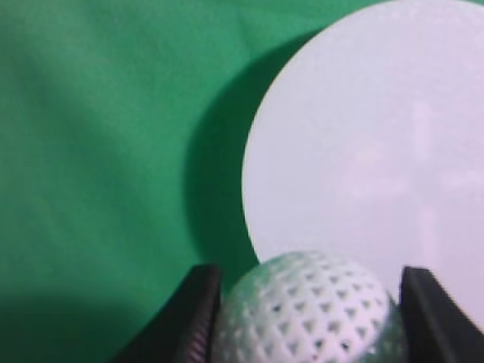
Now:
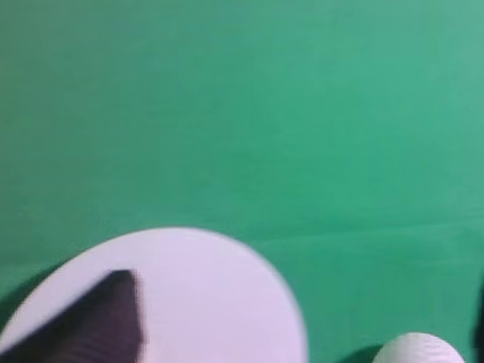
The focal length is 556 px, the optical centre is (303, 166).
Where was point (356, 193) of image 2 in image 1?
out of view
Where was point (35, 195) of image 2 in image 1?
out of view
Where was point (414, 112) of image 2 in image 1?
out of view
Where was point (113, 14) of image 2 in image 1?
out of view
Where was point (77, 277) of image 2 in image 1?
[358, 31]
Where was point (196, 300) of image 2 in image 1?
[472, 91]
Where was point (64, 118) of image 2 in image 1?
out of view
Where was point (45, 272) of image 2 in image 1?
[321, 29]
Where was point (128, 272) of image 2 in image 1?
on the gripper
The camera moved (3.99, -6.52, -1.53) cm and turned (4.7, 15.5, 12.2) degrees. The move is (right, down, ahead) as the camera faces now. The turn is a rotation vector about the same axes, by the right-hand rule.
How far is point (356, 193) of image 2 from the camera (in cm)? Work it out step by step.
Match in image 1: out of view, so can't triangulate
Depth ≈ 23.1 cm
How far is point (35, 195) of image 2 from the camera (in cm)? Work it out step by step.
Match in image 1: out of view, so can't triangulate
Depth ≈ 20.6 cm
